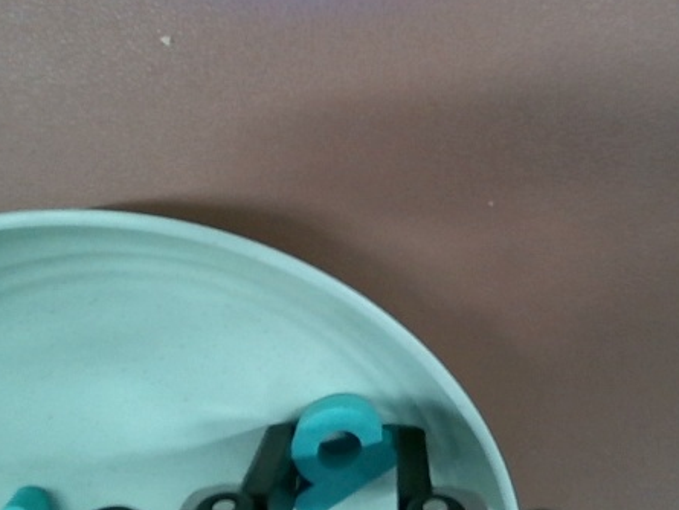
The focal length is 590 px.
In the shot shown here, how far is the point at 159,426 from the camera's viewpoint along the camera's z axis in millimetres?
156

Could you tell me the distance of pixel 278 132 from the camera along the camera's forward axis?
0.458 feet

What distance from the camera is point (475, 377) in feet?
0.514

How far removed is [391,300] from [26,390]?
0.093 meters

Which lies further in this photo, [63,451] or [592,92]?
[63,451]

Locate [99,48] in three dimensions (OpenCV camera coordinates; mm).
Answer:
(-53, -46, 135)

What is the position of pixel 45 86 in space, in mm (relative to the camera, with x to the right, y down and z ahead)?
(-66, -38, 138)

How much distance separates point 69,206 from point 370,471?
0.098m

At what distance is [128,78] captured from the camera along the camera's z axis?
13.7 cm

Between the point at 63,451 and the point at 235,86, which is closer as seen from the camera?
the point at 235,86

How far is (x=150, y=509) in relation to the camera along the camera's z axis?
16.3cm

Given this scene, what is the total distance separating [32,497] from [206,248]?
0.286 ft

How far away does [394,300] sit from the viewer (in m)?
0.151

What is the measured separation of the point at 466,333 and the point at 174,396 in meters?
0.076

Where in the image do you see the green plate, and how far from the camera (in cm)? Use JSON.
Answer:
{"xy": [124, 324], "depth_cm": 14.7}

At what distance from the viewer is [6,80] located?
0.137 m

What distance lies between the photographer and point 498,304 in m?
0.151
